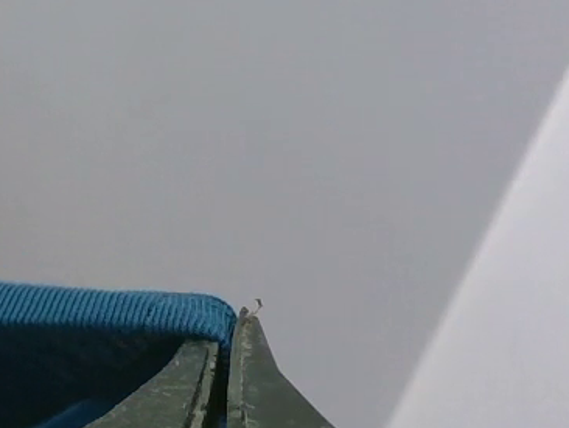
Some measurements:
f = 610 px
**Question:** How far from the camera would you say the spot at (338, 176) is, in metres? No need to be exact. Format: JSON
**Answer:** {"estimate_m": 0.74}

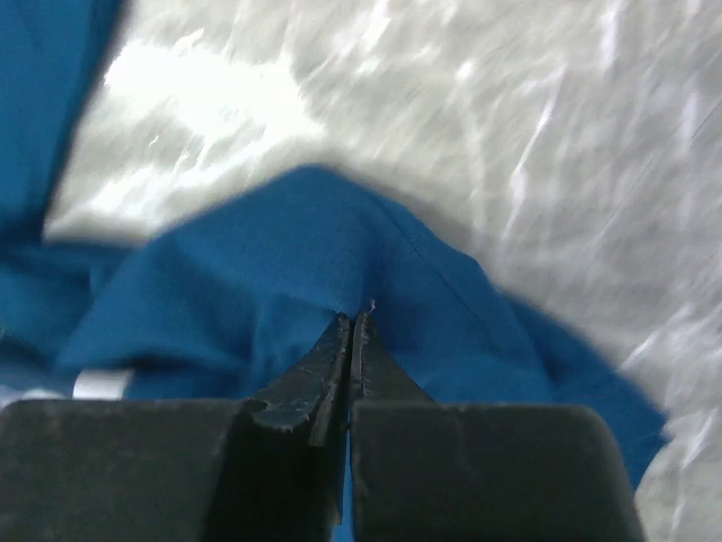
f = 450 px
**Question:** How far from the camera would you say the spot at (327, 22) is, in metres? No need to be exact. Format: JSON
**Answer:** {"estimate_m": 0.15}

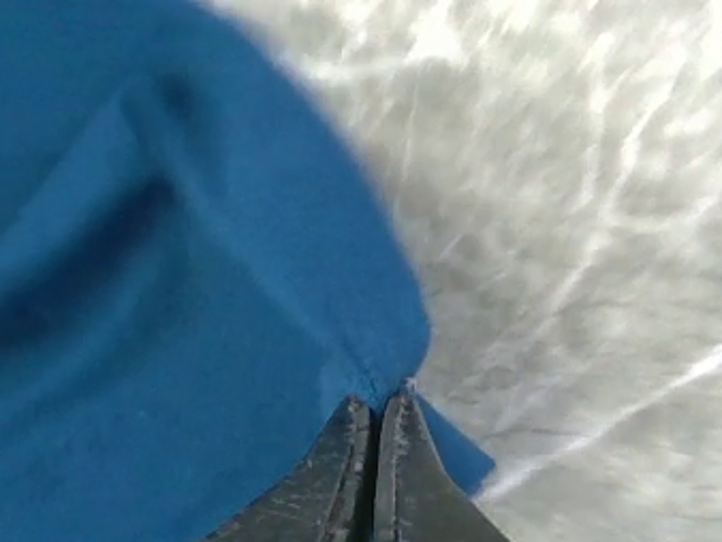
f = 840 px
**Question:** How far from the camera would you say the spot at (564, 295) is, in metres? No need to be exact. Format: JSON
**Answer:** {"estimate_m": 0.33}

